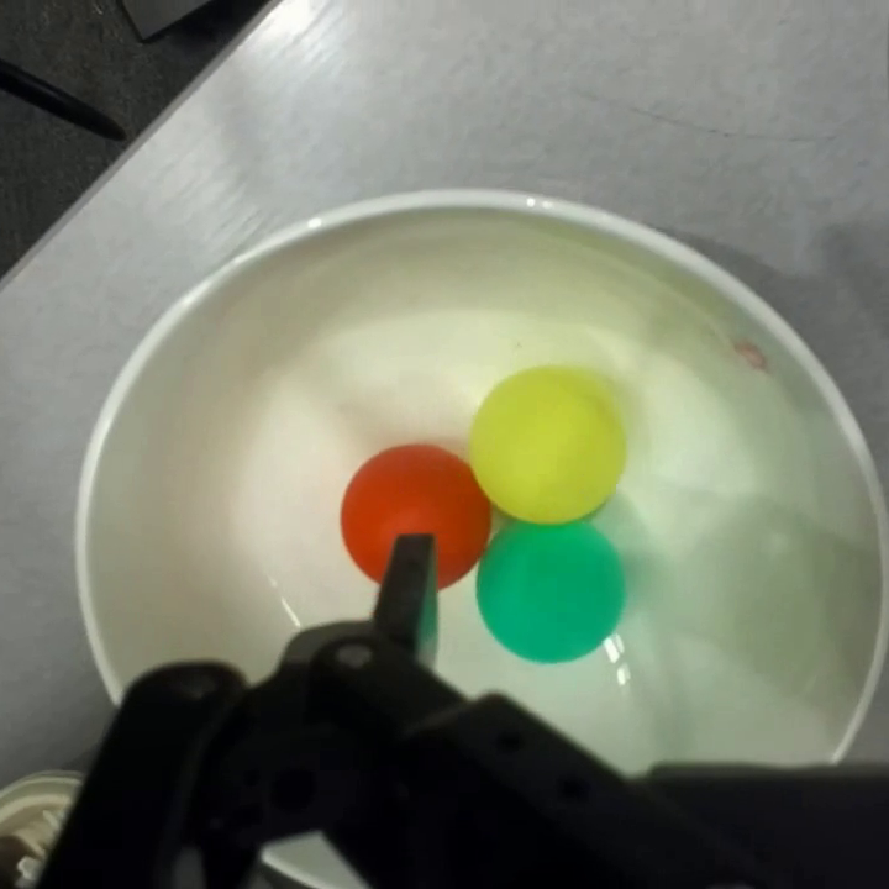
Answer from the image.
Question: Seen from behind a backlit sign showing this photo, does the green ball near (550,578) appear to the right or left of the orange ball near (413,495)?
Answer: left

Question: After swapping the positions of the orange ball near (413,495) and the yellow ball near (550,427) in an editor, which side of the yellow ball near (550,427) is the orange ball near (413,495) on, right or left?
Answer: right

